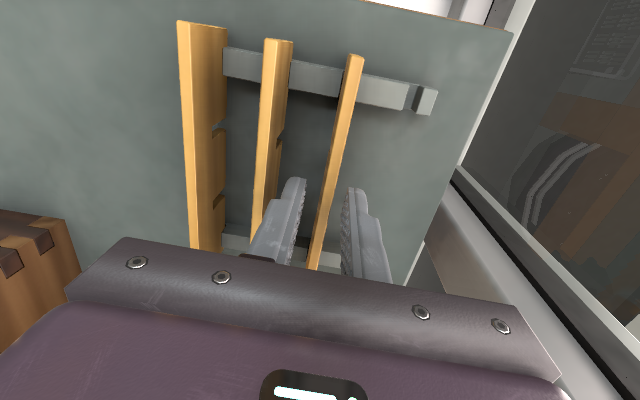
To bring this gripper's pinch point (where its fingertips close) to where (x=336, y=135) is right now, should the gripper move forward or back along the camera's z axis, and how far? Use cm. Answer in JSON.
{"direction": "back", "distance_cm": 3.3}

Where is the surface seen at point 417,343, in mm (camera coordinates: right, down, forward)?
(22, 32, 63)

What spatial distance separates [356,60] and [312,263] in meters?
0.111

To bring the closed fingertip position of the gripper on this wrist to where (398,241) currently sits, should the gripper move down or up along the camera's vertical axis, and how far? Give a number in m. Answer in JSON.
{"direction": "down", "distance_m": 0.033}

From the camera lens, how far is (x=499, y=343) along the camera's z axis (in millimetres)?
66

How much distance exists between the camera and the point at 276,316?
0.204 feet

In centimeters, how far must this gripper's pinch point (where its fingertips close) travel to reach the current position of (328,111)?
5.3

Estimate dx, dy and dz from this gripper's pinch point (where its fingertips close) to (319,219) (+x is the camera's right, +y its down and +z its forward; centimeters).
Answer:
(-0.3, 1.2, -1.0)

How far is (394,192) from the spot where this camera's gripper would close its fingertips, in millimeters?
58

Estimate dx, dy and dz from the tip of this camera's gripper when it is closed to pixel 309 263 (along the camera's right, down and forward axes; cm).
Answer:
(-0.9, 4.0, 0.5)

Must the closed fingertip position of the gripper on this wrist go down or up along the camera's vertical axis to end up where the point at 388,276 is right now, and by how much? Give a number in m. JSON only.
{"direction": "down", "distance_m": 0.028}

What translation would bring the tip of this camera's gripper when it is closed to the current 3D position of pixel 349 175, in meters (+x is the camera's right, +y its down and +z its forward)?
(0.018, -0.015, 0.027)

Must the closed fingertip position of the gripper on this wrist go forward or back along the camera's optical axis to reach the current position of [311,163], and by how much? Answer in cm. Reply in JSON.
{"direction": "forward", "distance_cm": 2.5}

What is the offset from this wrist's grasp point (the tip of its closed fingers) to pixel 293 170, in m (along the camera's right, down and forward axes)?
(-0.021, -0.019, 0.028)

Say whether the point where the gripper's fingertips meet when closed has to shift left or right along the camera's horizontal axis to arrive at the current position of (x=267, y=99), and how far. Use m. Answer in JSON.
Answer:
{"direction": "left", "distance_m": 0.026}

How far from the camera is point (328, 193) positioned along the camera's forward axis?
146 millimetres

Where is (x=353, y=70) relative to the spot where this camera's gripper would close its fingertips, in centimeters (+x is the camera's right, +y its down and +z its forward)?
(1.1, -5.3, -4.7)

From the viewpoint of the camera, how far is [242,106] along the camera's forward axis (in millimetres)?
173
